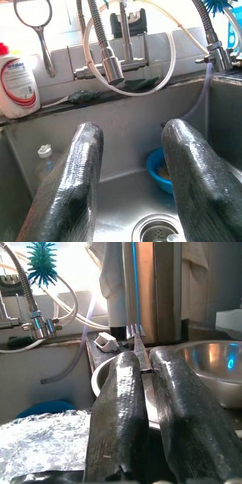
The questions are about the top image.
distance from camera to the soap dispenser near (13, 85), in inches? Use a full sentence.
Along the camera's viewing axis, the soap dispenser near (13, 85) is 16.6 in out.
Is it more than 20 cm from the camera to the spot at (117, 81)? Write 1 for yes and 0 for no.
1
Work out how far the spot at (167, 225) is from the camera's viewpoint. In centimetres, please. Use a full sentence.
The spot at (167, 225) has a depth from the camera of 39.7 cm.
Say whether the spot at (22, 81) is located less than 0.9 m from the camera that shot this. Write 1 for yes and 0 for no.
1
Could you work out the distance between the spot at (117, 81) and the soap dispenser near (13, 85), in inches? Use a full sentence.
From the spot at (117, 81) to the soap dispenser near (13, 85) it is 10.7 in.
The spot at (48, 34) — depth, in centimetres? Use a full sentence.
Looking through the camera, the spot at (48, 34) is about 47.5 cm away.
